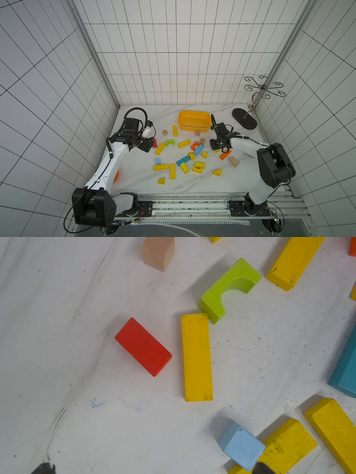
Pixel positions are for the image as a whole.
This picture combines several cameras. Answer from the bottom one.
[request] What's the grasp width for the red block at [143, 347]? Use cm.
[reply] Somewhere near 2.9cm.
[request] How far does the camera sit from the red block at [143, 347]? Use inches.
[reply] Close to 9.0in.
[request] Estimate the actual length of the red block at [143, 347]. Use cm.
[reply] About 5.8cm, I think.
